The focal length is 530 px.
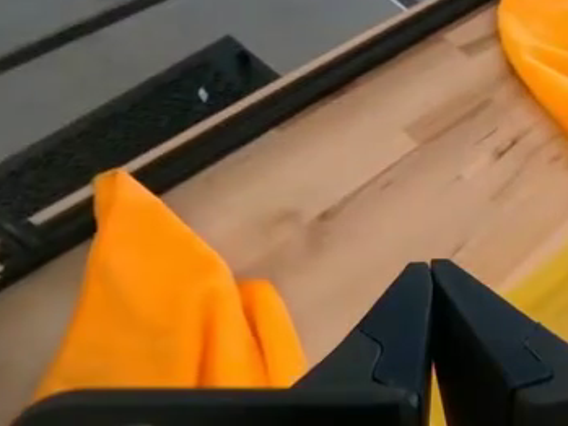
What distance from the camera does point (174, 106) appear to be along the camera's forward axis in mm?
855

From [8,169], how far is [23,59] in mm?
1172

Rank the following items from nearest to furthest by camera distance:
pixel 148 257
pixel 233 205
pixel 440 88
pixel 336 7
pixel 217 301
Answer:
pixel 217 301, pixel 148 257, pixel 233 205, pixel 440 88, pixel 336 7

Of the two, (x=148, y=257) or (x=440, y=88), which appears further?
(x=440, y=88)

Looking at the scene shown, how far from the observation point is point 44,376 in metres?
0.373

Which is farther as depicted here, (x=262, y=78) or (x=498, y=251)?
(x=262, y=78)

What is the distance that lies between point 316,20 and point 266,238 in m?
1.558

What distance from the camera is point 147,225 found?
1.313 feet

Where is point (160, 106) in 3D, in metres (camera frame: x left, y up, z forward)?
(0.187, 0.167, 0.858)

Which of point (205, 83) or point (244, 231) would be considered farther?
point (205, 83)

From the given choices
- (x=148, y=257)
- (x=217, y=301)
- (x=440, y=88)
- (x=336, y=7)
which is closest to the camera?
(x=217, y=301)

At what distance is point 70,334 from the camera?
1.246 feet

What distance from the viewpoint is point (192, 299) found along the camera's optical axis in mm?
364

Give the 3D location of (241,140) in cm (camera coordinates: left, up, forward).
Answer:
(3.4, 6.2, 45.7)

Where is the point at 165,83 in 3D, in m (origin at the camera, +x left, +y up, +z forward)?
(0.185, 0.208, 0.881)

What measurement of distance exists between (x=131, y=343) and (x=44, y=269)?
4.02 inches

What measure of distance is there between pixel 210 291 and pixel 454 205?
19.7cm

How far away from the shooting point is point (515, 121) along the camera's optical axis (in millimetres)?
445

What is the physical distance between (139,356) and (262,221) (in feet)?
0.421

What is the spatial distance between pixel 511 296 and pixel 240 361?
194mm

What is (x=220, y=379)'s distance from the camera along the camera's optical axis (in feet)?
1.087

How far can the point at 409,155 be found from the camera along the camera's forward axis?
1.435 feet

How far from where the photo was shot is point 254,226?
1.368ft
